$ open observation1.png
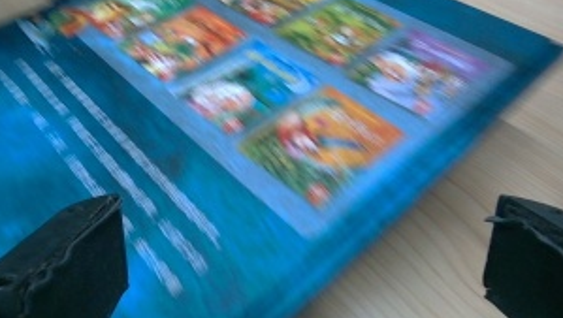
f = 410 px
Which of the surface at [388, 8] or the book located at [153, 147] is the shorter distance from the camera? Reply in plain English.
The book located at [153, 147], I think.
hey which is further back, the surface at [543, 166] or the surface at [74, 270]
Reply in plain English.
The surface at [543, 166].
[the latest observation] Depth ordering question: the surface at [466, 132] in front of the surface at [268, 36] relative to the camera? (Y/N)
Y
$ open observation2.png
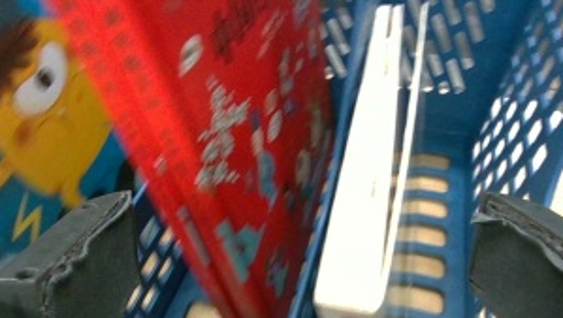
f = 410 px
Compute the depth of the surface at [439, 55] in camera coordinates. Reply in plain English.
27.8 centimeters, roughly.
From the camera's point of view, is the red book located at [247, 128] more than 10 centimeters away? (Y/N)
Y
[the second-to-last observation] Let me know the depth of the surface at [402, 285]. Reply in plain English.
The surface at [402, 285] sits about 17.1 centimeters away.
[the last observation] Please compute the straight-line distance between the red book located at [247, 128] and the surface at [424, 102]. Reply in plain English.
18.7 centimeters
